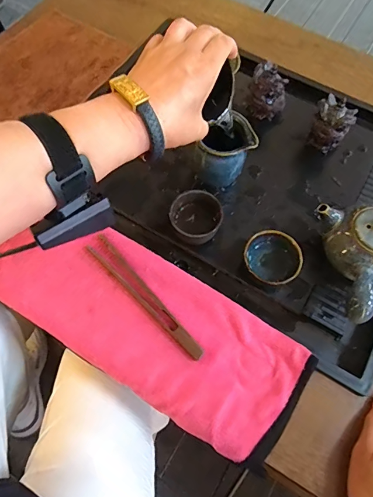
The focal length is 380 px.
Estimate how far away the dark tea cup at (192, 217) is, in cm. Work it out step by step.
Opposite edges: (195, 189), (195, 245)
True span ≈ 6.7 cm
Span in the image = 245 − 189 = 56 px
Depth = focal length × true span ÷ span in the image = 380 × 6.7 ÷ 56 = 45.5 cm
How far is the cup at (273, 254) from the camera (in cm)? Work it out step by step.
Opposite edges: (243, 258), (303, 258)
True span ≈ 6.8 cm
Span in the image = 303 − 243 = 60 px
Depth = focal length × true span ÷ span in the image = 380 × 6.8 ÷ 60 = 43.1 cm
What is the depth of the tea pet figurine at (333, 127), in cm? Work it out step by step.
Opposite edges: (345, 99), (311, 145)
True span ≈ 7.7 cm
Span in the image = √((345 − 311)² + (145 − 99)²) = 57 px
Depth = focal length × true span ÷ span in the image = 380 × 7.7 ÷ 57 = 51.3 cm
